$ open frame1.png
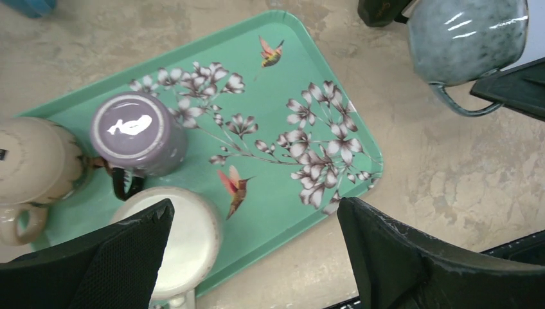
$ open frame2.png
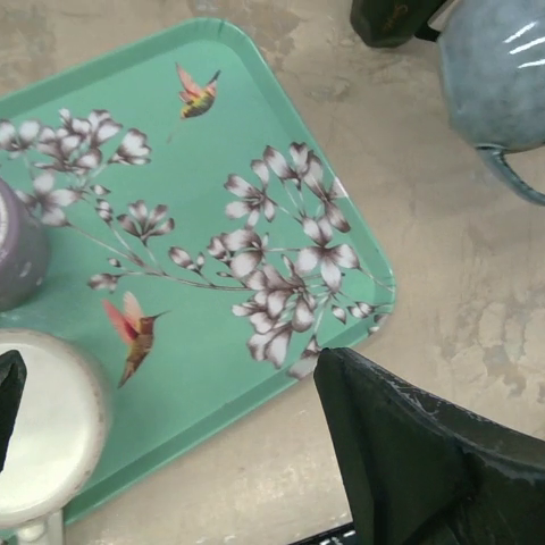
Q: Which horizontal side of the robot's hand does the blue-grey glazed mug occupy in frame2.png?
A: right
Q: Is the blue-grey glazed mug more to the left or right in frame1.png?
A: right
